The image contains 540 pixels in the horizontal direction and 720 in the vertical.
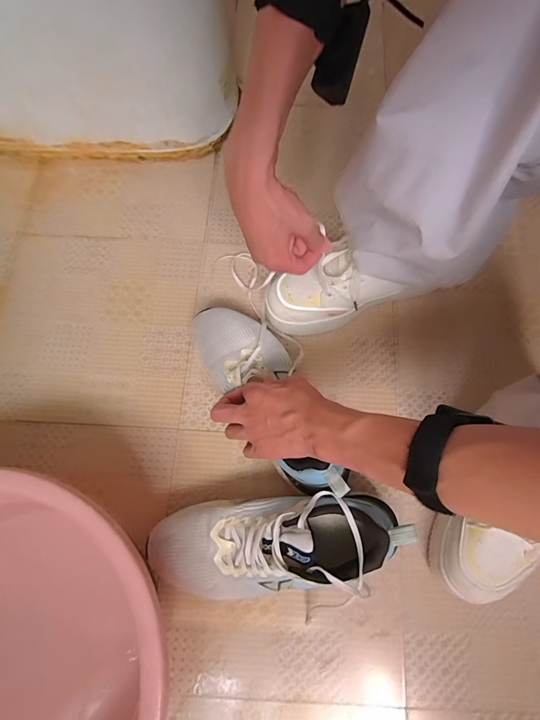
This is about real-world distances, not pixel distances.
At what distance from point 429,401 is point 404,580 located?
0.23 metres

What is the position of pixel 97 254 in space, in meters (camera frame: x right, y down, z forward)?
(-0.265, -0.161, 0.571)

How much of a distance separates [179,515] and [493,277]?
0.56m

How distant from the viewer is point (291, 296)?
48.2 centimetres

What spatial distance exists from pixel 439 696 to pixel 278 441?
346 millimetres

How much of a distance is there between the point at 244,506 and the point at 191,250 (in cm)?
39.0

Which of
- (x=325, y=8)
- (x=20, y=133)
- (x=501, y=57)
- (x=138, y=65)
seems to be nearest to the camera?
(x=501, y=57)

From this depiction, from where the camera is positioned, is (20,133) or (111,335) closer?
(111,335)

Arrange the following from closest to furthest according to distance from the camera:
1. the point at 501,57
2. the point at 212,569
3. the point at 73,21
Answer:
1. the point at 501,57
2. the point at 212,569
3. the point at 73,21

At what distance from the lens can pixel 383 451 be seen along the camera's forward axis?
0.26m

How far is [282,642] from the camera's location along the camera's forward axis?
403 millimetres

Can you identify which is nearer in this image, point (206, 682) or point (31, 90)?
point (206, 682)

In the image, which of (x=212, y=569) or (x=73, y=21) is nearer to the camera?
(x=212, y=569)

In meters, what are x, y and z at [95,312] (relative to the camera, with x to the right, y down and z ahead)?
(-0.259, -0.069, 0.546)

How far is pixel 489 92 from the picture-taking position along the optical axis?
0.23 metres

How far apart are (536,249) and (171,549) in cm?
67.8

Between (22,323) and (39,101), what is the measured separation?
0.32 meters

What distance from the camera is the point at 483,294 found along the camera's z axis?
0.53 metres

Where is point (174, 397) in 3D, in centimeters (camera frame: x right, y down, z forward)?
(-13.2, 5.4, 50.2)

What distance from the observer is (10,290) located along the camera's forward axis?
0.55 metres

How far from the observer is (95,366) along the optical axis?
0.52 meters

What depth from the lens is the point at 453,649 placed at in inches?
15.54

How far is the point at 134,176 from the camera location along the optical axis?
24.26 inches
